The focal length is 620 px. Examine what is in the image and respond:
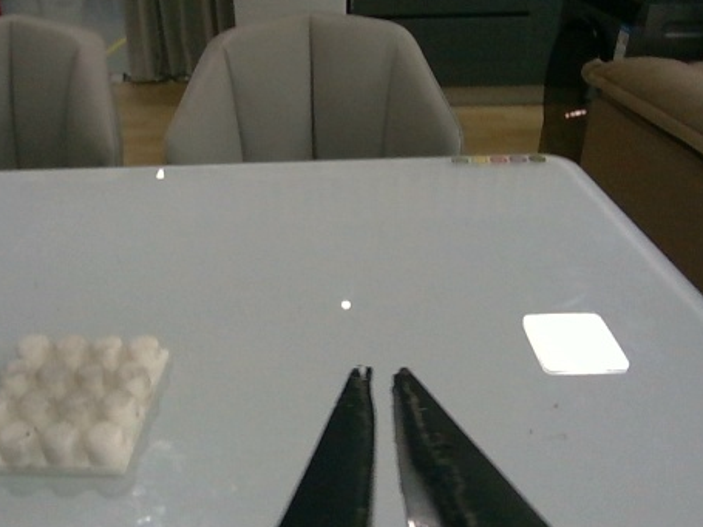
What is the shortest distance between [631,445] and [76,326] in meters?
0.482

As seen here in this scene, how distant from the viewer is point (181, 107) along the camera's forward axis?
90.1 cm

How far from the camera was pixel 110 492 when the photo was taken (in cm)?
41.8

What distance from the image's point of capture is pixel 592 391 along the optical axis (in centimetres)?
51.7

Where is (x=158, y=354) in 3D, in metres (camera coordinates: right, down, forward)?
(-0.161, 0.076, 0.506)

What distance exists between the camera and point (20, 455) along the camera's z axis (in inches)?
16.43

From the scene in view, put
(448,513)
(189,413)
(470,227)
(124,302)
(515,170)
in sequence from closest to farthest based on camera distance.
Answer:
(448,513) → (189,413) → (124,302) → (470,227) → (515,170)

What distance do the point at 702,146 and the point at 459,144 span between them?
52.2 centimetres

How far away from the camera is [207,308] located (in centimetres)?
59.6

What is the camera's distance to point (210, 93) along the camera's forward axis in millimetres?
905

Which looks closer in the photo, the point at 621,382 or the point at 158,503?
the point at 158,503

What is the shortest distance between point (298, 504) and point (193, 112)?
2.915 feet

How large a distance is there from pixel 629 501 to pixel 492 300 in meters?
0.230

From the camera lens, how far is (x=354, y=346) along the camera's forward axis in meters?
0.556

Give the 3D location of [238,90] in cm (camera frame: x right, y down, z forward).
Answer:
(-17.4, -26.7, 92.9)

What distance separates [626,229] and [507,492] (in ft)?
2.415

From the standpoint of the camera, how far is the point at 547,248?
70.3cm

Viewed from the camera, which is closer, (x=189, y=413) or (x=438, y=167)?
(x=189, y=413)

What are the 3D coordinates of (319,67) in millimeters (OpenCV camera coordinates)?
(-50, -302, 934)

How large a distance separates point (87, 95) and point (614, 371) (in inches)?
31.77

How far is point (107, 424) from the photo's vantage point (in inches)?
16.94

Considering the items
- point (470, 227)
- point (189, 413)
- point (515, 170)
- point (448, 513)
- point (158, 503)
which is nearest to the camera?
point (448, 513)

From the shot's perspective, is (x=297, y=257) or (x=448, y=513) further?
(x=297, y=257)
